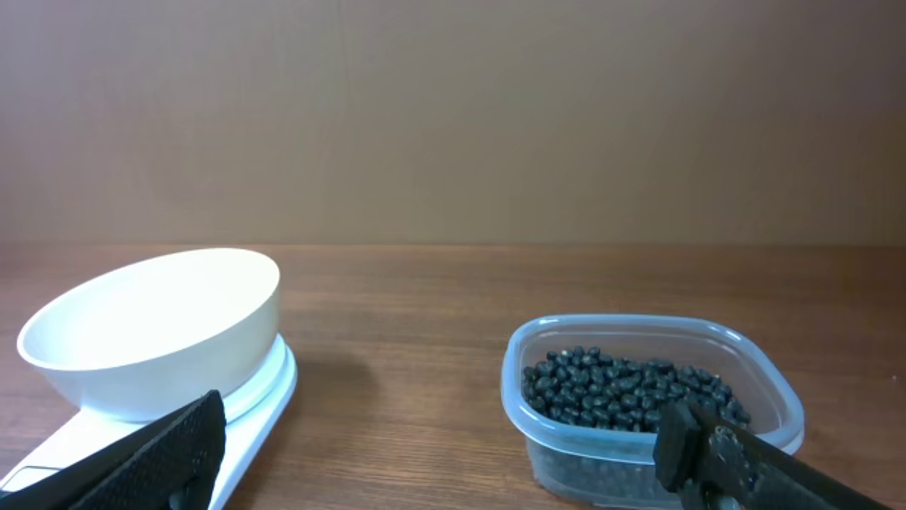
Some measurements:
Q1. So is the white scale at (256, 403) left of the fingers, or right of them?
A1. left

Q2. Which side of the fingers is the white bowl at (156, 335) on, and how far over? A rough figure will do.
A2. left: 25 cm

Q3. Could you estimate how far the white scale is from the camera? A rough figure will do.
A3. about 34 cm

Q4. Along the approach axis only, how far from the fingertips to the white bowl? A rough figure will do.
A4. about 25 cm

